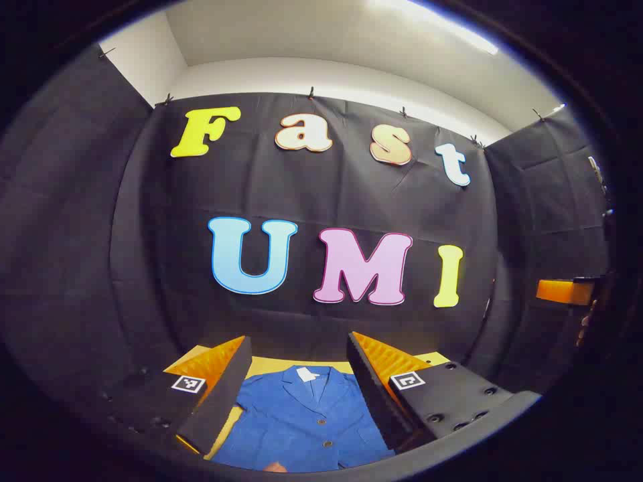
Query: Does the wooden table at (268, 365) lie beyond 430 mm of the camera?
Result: yes
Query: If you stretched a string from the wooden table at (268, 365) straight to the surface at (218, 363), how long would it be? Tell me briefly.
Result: The 3D distance between the wooden table at (268, 365) and the surface at (218, 363) comes to 822 mm.
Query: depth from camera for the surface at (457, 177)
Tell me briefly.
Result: The depth of the surface at (457, 177) is 853 mm.
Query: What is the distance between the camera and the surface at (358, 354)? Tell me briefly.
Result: Looking through the camera, the surface at (358, 354) is about 114 mm away.
